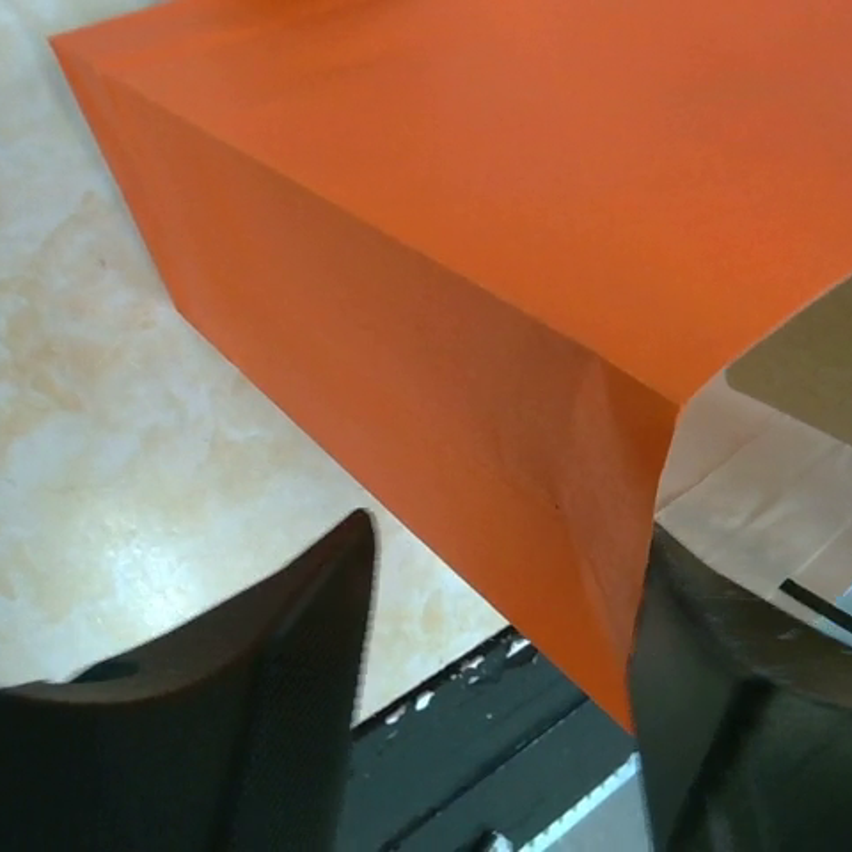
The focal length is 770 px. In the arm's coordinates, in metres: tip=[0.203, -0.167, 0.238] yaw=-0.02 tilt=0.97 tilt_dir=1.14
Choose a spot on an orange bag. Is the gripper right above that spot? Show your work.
Orange bag: pixel (494, 205)
Spot straight below the gripper: (493, 525)
Error right in the picture: about -0.004 m
Error up in the picture: about 0.060 m
Picture right, in the arm's axes = (cos(yaw), sin(yaw)) = (cos(-0.02), sin(-0.02)) = (1.000, -0.020)
Picture up, in the arm's axes = (-sin(yaw), cos(yaw)) = (0.020, 1.000)
Move = error right * picture right + error up * picture up = -0.004 * (1.000, -0.020) + 0.060 * (0.020, 1.000) = (-0.003, 0.060) m
Target = tip + move = (0.203, -0.167) + (-0.003, 0.060) = (0.200, -0.107) m
Distance to move = sqrt((-0.003)^2 + 0.060^2) = 0.060 m
Lined up (within 0.02 m)? 0.060 >= 0.02, so no
